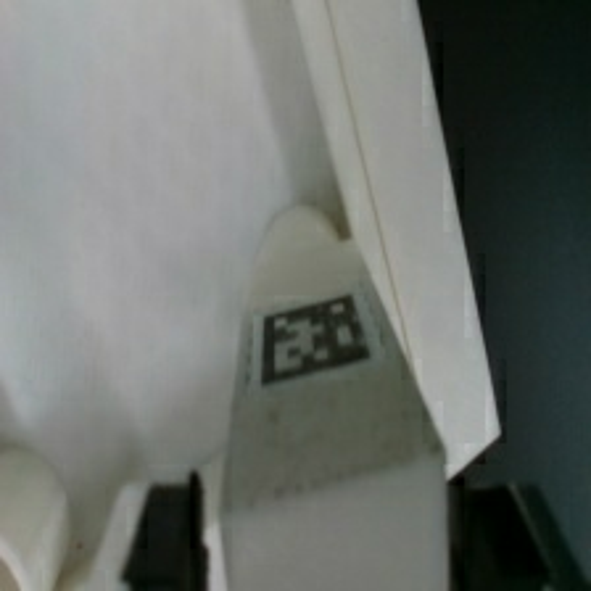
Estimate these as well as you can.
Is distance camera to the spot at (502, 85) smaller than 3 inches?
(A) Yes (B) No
B
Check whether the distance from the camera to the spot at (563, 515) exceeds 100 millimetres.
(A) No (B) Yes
B
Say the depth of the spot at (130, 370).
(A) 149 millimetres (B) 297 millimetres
A
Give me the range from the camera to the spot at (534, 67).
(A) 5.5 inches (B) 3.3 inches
A
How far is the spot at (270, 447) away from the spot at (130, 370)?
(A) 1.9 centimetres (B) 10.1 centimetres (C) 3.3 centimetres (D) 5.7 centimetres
B
